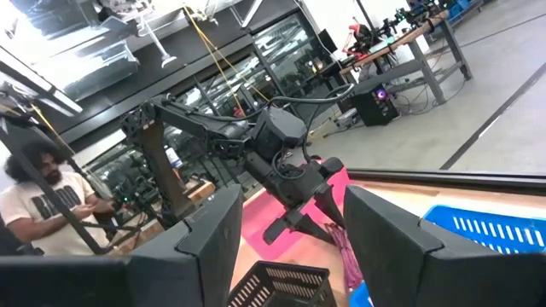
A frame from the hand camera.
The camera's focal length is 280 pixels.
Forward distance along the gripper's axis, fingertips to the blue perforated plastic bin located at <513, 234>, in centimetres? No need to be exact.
approximately 11 cm
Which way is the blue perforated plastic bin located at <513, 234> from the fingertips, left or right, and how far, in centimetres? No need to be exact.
21 cm to the right
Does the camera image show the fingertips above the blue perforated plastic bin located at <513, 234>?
yes
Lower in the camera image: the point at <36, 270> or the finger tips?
the point at <36, 270>
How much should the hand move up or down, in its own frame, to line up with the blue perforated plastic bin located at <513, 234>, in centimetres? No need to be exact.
10 cm down
